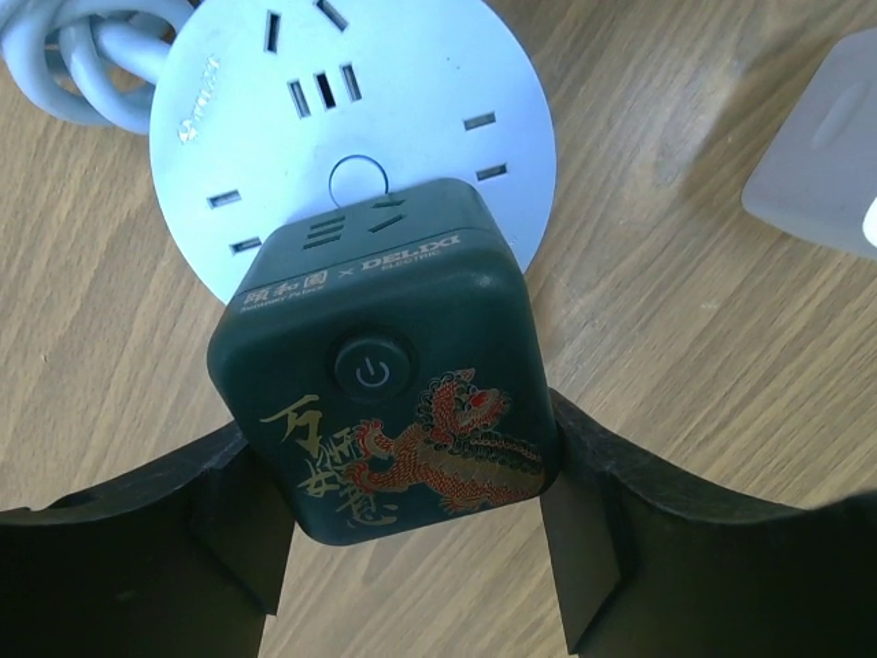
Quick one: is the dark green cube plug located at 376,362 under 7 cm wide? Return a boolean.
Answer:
True
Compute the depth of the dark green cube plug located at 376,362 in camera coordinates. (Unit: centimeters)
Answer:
8.8 cm.
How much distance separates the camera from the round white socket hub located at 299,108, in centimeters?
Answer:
11.9 cm.
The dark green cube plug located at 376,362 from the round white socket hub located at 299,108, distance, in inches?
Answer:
2.6 in.
